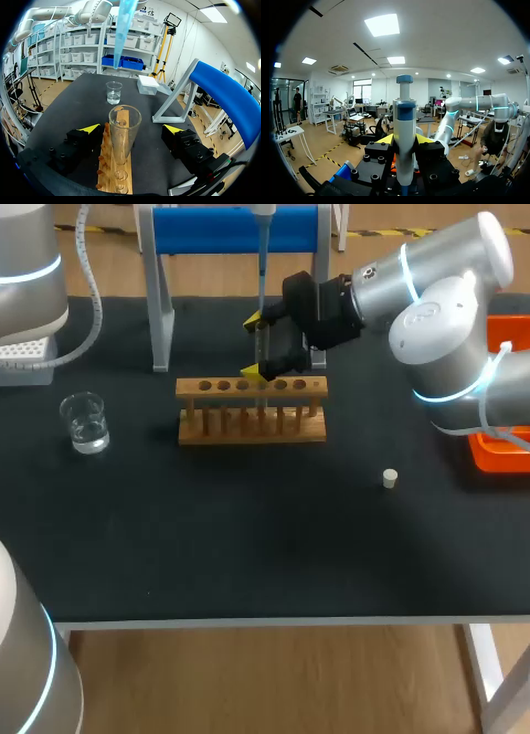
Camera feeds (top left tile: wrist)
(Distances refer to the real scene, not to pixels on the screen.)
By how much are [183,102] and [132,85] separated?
6.719ft

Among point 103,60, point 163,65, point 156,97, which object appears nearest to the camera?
point 156,97

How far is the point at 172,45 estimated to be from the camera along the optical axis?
1.875m

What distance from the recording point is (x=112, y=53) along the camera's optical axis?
2.014 m

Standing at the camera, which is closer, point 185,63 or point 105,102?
point 105,102

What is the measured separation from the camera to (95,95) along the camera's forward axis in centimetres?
40.1

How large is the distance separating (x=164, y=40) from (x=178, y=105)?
1.391 meters

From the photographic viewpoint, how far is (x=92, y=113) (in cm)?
30.4

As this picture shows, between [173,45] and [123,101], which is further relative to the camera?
[173,45]

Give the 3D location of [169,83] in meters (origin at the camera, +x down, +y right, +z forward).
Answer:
(-0.371, 1.159, 2.500)

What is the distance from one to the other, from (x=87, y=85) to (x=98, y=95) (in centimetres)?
13.1

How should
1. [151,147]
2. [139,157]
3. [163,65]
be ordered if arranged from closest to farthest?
[139,157]
[151,147]
[163,65]

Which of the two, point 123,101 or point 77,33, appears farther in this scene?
point 77,33

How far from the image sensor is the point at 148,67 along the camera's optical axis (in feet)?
6.872

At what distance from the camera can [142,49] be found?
1474 mm

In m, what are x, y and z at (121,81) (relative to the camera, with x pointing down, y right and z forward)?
(-0.095, -0.072, 0.579)

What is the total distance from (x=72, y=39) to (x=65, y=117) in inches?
81.24

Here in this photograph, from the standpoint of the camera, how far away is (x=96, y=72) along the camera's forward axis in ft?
6.083

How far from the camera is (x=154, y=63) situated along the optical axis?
2077mm

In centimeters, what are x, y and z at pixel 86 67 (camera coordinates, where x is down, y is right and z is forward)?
(-70.5, -115.8, 188.5)

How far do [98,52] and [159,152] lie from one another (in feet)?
5.981

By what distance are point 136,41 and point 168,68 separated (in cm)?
135.7
